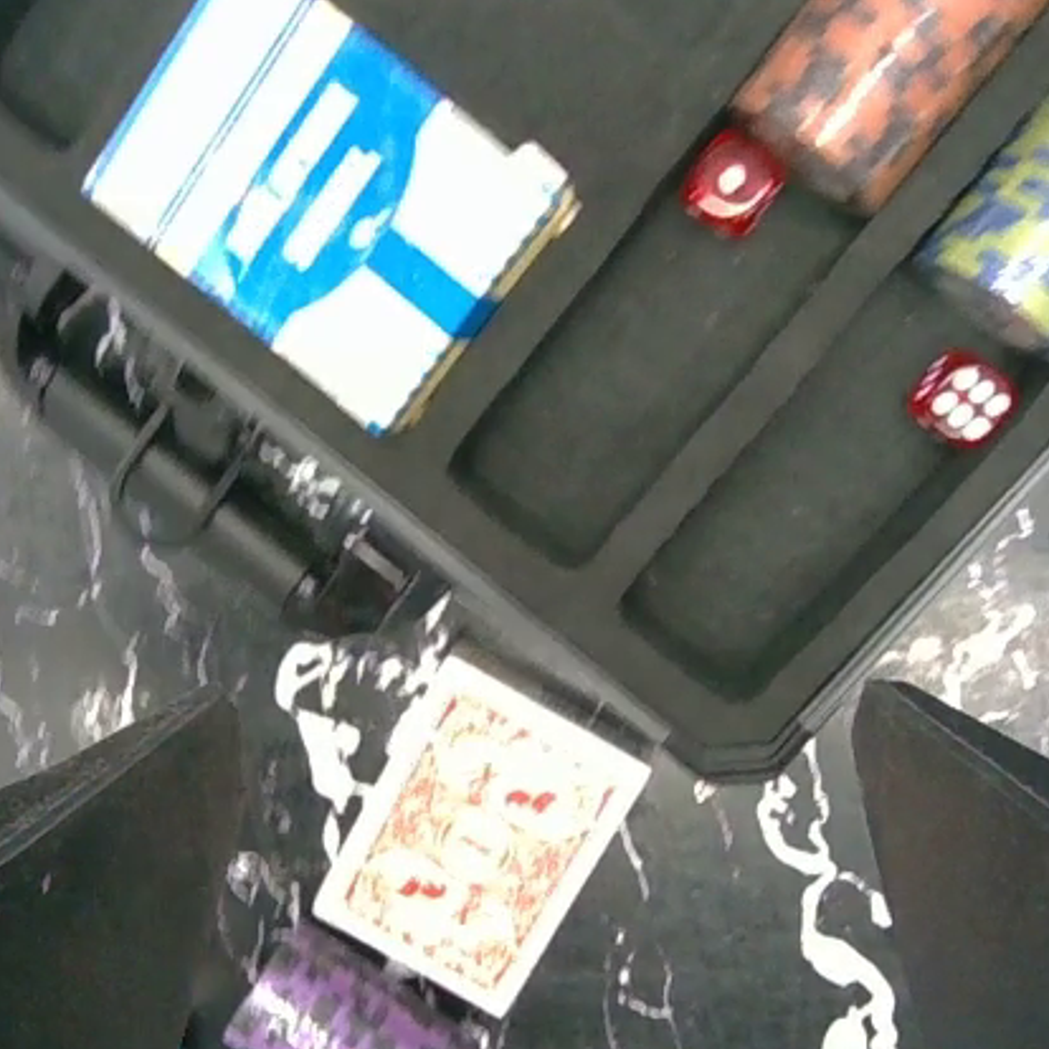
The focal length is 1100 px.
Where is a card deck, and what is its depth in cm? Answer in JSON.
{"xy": [505, 789], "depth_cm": 30.9}
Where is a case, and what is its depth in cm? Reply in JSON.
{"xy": [670, 497], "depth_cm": 25.3}
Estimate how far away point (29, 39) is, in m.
0.27
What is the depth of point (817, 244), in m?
0.26
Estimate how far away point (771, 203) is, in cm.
25.7
